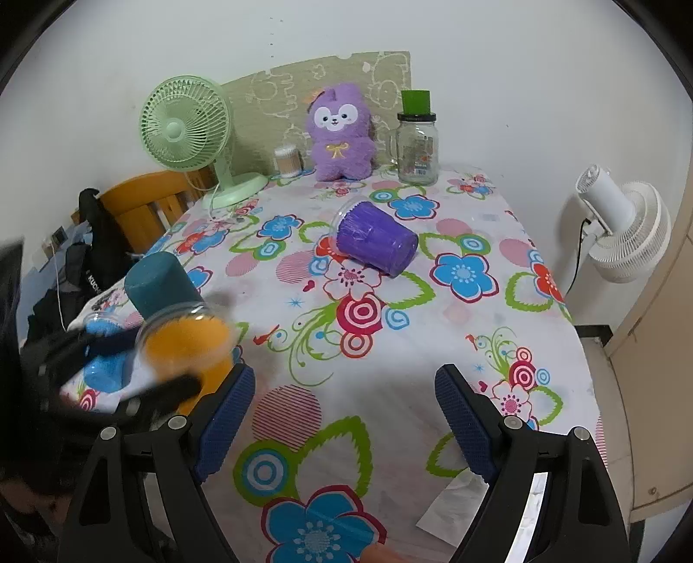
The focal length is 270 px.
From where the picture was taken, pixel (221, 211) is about 513mm away.
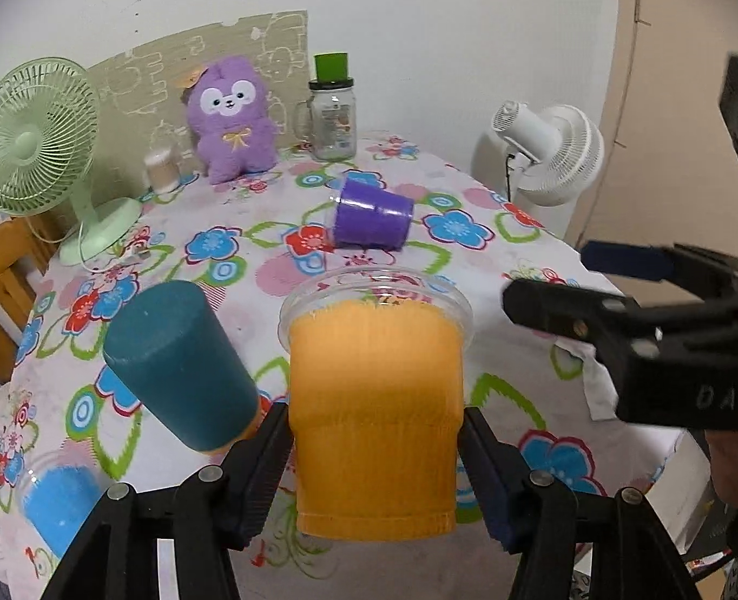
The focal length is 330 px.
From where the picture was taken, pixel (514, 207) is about 415mm away.
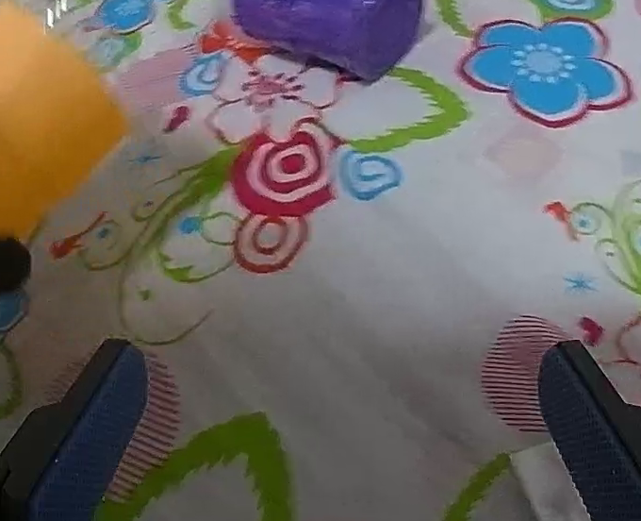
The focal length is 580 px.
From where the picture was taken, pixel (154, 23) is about 342mm away.
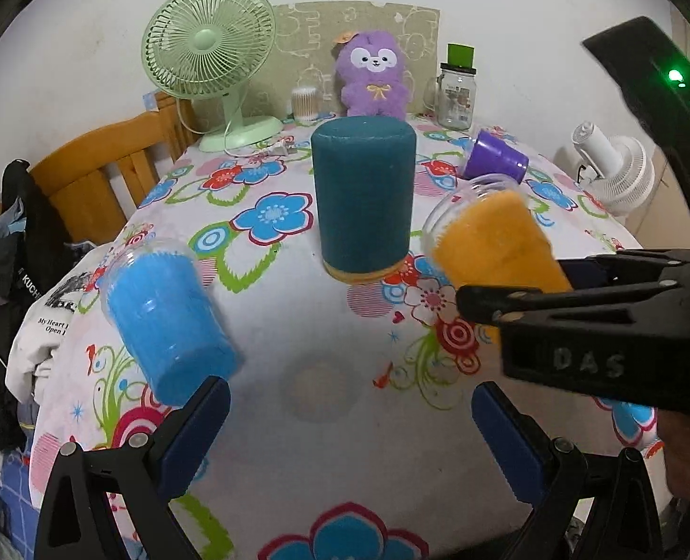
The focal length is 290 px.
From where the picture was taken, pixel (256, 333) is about 182mm away.
